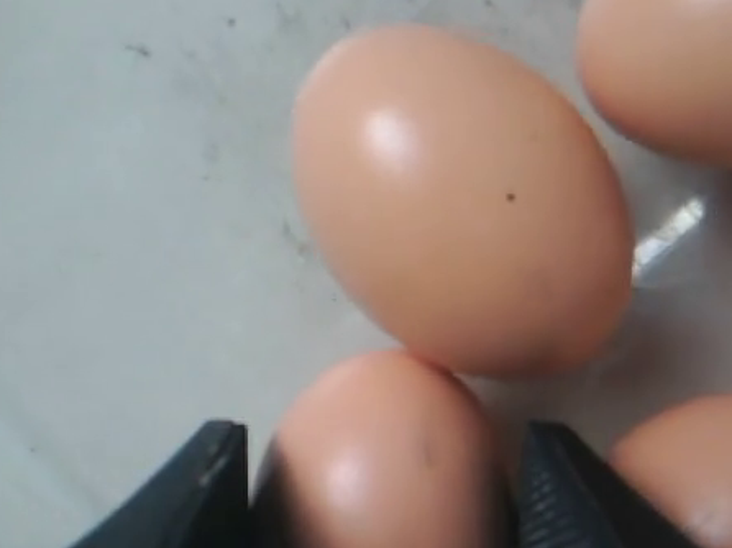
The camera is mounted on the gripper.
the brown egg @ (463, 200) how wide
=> Approx. 4 centimeters.
